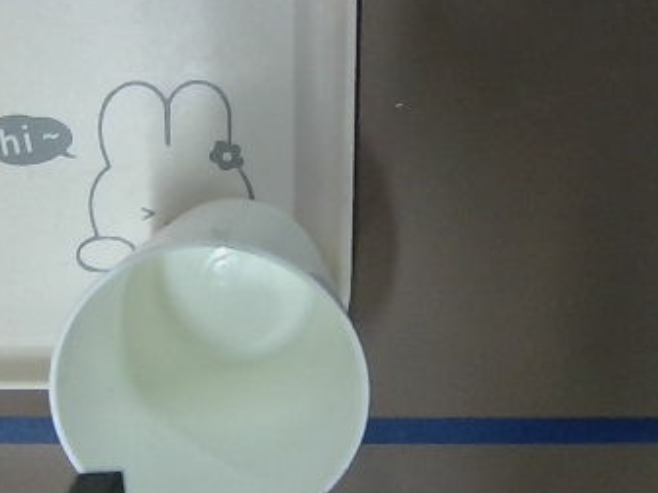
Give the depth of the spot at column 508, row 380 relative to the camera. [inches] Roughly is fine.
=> That's 13 in.
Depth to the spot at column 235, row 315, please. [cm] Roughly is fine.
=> It's 31 cm away.
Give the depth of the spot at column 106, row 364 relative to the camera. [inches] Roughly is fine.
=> Approximately 10 in.
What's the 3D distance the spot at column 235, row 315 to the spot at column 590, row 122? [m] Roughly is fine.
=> Estimated: 0.13 m.
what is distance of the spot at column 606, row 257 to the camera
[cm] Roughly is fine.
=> The spot at column 606, row 257 sits about 31 cm away.
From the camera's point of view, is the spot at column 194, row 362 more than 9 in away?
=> Yes.
